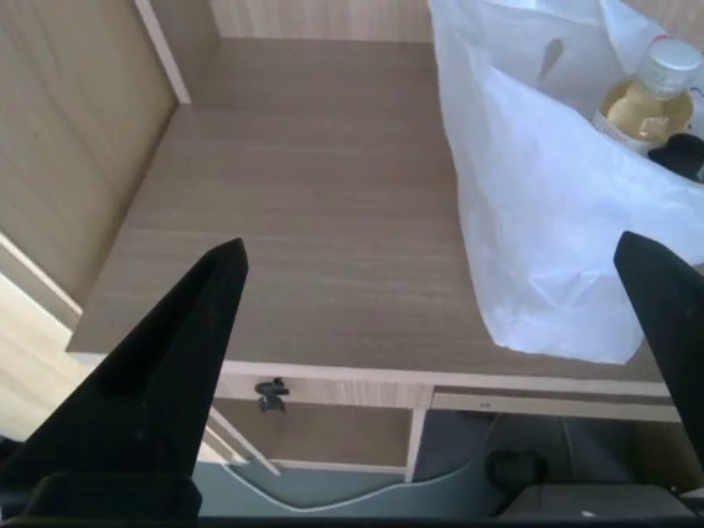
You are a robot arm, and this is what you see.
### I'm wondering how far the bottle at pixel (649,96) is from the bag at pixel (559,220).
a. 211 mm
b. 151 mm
b.

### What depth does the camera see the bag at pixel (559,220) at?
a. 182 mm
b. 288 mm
b.

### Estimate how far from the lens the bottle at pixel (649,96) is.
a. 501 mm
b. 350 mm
b.

